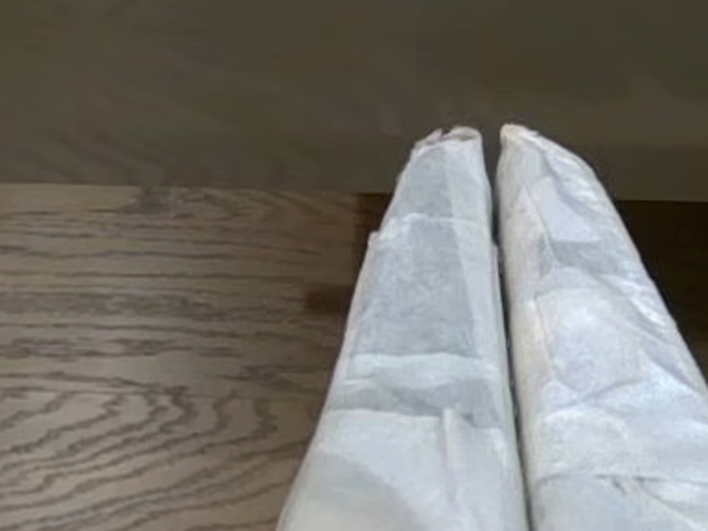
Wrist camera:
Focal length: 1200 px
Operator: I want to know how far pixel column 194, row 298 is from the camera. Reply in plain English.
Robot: About 872 mm from the camera.
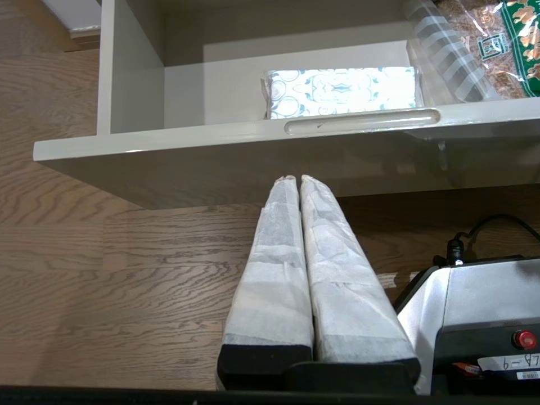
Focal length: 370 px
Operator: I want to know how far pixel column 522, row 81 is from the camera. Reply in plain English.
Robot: About 474 mm from the camera.
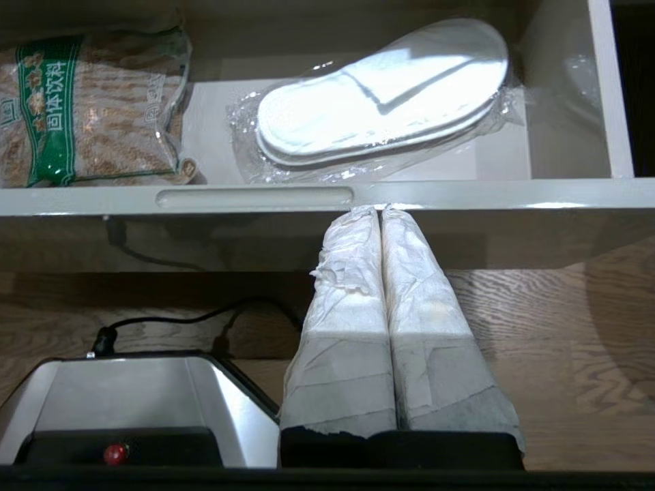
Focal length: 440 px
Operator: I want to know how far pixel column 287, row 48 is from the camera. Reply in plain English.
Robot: About 518 mm from the camera.
